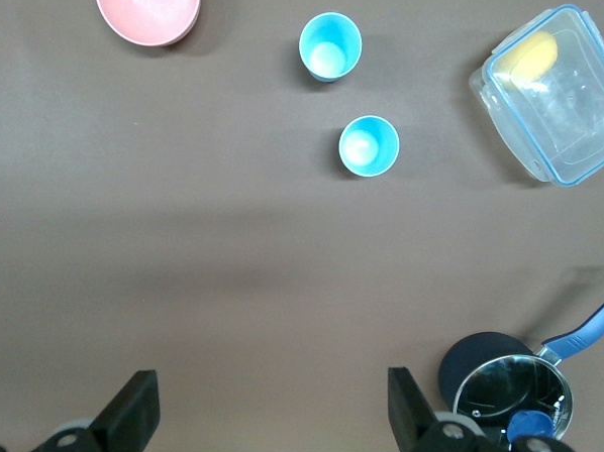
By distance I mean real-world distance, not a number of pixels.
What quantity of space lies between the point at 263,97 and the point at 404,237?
298 millimetres

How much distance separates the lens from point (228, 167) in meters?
0.588

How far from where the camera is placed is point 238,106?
0.573 meters

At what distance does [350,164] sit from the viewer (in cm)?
56.8

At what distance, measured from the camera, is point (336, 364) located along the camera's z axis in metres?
0.638

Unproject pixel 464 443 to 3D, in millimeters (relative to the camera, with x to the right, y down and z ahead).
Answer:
(41, 56, 98)

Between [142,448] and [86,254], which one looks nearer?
[142,448]

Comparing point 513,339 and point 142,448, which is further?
point 513,339

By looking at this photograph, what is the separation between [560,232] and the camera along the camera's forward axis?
0.594 m

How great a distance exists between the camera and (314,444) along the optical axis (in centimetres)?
66.3

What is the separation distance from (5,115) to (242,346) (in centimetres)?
50.5

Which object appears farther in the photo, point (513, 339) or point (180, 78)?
point (513, 339)

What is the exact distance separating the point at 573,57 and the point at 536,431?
508 mm

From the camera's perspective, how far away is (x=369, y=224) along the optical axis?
0.599m

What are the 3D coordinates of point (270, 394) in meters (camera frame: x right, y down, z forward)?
(-0.053, 0.284, 0.649)

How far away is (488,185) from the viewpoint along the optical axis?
1.923 ft

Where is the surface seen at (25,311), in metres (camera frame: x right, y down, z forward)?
(-0.454, 0.140, 0.632)

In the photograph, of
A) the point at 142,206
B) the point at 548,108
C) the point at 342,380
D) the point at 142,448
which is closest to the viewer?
the point at 142,448

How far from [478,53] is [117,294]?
25.82 inches

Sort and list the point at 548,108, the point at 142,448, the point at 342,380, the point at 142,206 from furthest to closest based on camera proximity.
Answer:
the point at 342,380
the point at 142,206
the point at 548,108
the point at 142,448

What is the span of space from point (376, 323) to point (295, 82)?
1.281ft

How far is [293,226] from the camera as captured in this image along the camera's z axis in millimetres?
601

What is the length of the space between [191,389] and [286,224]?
12.83 inches
